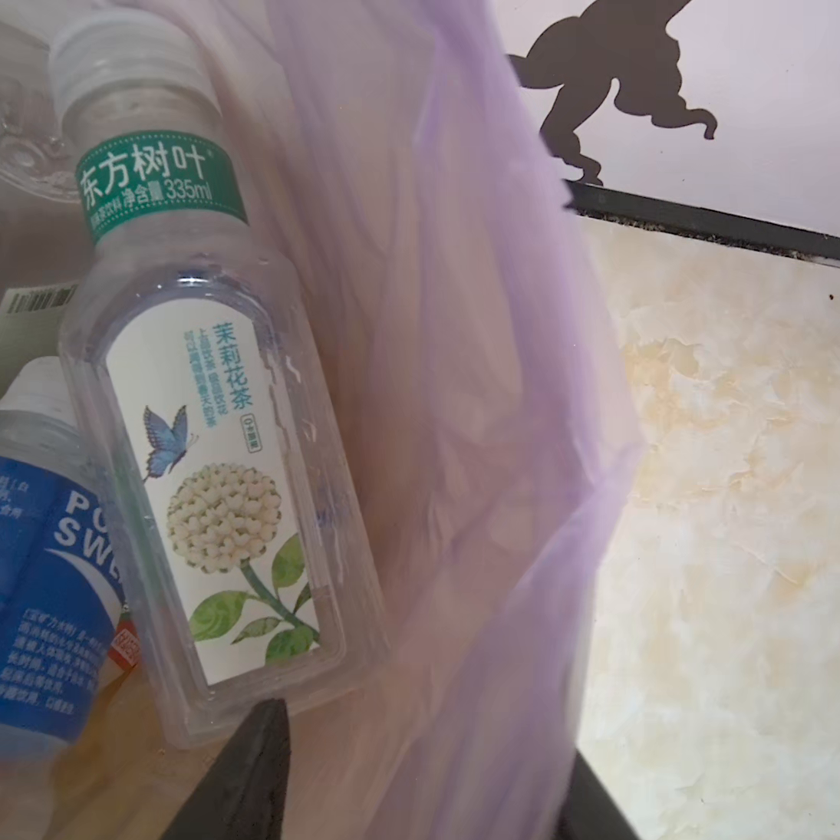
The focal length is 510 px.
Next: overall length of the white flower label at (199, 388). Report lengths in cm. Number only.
7.5
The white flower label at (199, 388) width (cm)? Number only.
2.8
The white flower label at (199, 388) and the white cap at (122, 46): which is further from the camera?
white cap
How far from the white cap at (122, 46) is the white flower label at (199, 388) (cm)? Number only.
8.9
